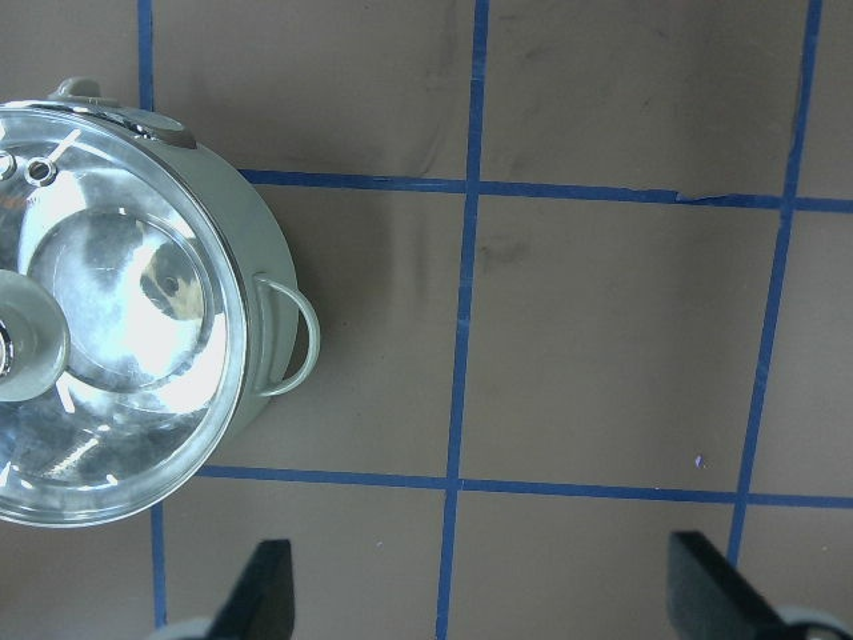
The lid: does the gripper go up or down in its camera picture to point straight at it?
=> To aim directly at the lid, the end effector must shift, in its own camera frame, up.
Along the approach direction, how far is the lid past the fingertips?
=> Along the gripper's pointing direction, the lid lies ahead of the fingertips by 235 mm.
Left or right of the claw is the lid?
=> To line up with the lid, the gripper must shift left.
